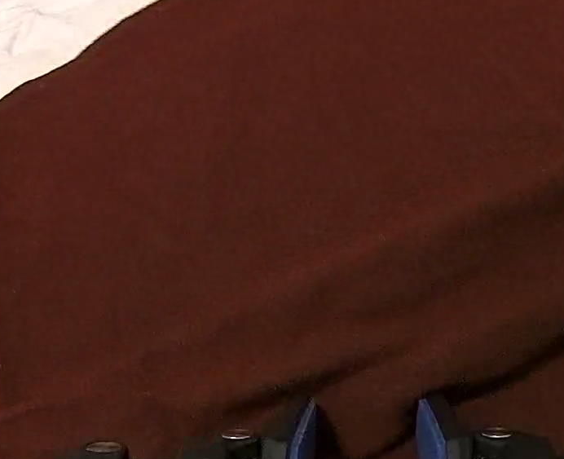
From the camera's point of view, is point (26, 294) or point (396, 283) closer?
point (396, 283)

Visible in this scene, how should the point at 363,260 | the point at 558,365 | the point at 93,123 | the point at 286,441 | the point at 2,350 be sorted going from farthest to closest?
1. the point at 93,123
2. the point at 2,350
3. the point at 363,260
4. the point at 558,365
5. the point at 286,441

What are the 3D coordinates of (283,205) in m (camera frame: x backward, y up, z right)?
(-0.215, 0.008, 0.000)

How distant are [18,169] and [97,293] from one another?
0.092m

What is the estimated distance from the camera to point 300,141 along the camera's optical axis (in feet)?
0.759

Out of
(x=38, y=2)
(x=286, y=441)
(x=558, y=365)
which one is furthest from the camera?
(x=38, y=2)

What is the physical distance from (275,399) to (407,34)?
0.170 meters

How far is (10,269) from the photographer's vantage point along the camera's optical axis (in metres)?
0.230

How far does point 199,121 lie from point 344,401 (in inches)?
5.57

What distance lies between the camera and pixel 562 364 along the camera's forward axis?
154 mm

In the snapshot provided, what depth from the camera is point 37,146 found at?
0.892ft

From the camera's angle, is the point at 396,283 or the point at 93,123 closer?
the point at 396,283

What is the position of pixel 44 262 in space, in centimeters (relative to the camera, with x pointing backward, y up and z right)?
(-22.8, -1.2, -9.4)

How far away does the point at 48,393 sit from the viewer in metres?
0.192

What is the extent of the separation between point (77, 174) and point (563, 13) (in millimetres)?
223

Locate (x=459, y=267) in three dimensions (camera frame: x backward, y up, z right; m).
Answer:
(-0.171, -0.011, 0.051)

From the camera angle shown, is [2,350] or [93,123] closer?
[2,350]

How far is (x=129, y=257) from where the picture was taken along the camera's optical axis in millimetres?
219

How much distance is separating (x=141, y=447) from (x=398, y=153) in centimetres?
13.2

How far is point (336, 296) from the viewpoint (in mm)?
179

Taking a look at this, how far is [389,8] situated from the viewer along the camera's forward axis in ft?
0.877

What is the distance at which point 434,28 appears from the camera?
252 mm

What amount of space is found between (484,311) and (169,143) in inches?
5.77
